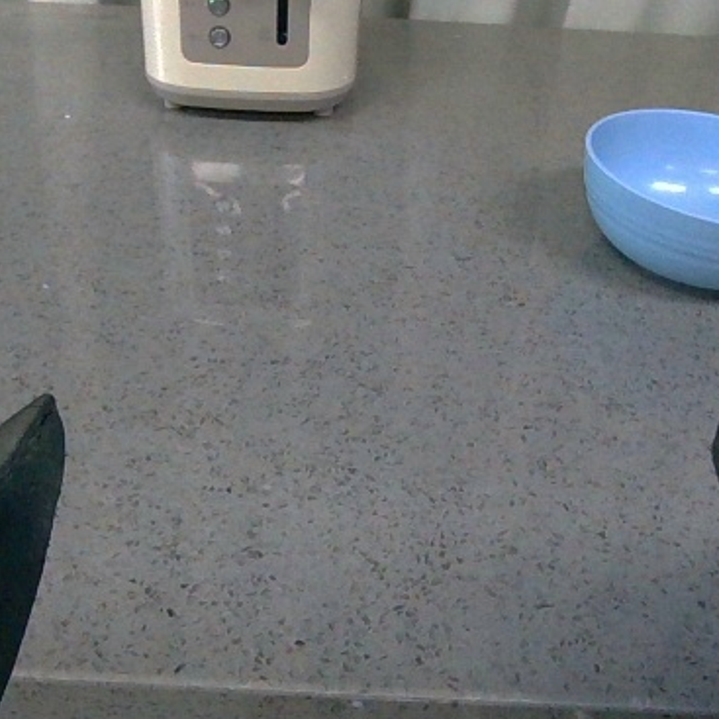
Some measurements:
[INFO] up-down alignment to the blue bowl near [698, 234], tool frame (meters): down 0.09
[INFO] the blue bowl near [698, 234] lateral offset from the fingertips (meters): right 0.16
